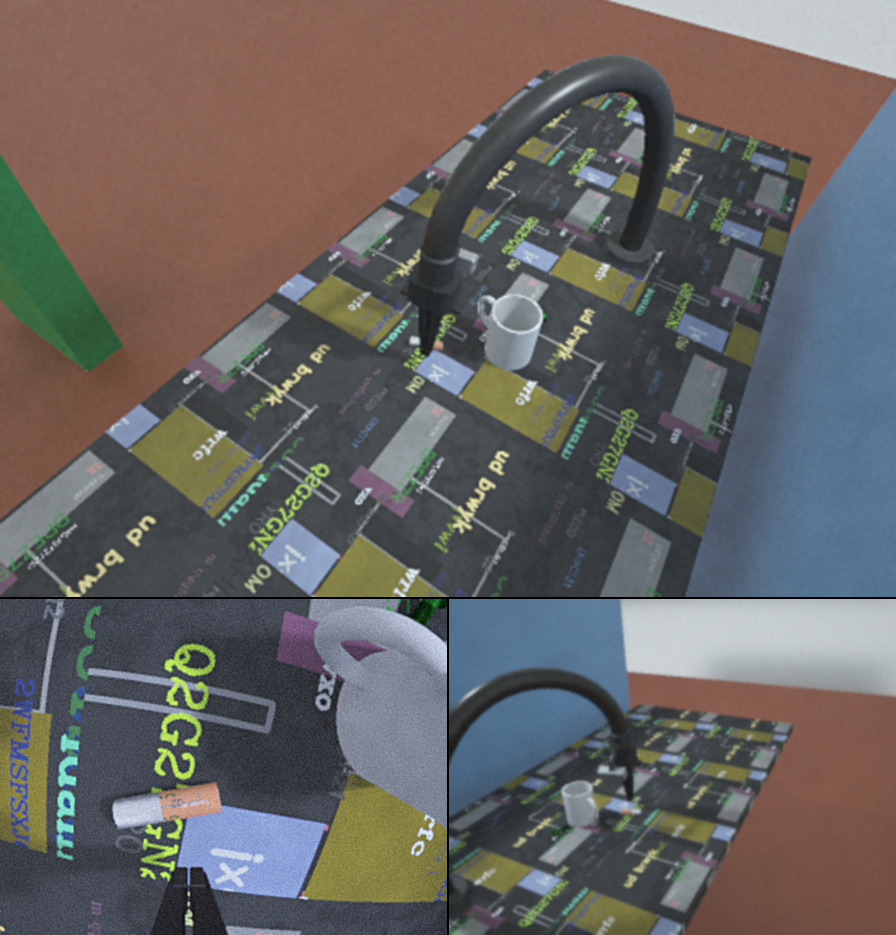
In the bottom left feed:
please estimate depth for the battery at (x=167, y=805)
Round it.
The z-distance from the camera to the battery at (x=167, y=805) is 13 cm.
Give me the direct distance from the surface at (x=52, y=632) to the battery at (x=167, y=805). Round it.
distance from the surface at (x=52, y=632) to the battery at (x=167, y=805) is roughly 10 cm
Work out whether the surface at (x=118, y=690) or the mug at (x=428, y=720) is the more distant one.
Of the surface at (x=118, y=690) and the mug at (x=428, y=720), the one sitting further away is the surface at (x=118, y=690).
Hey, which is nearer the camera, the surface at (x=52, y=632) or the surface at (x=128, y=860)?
The surface at (x=52, y=632) and the surface at (x=128, y=860) differ in depth, and the closer of them is the surface at (x=52, y=632).
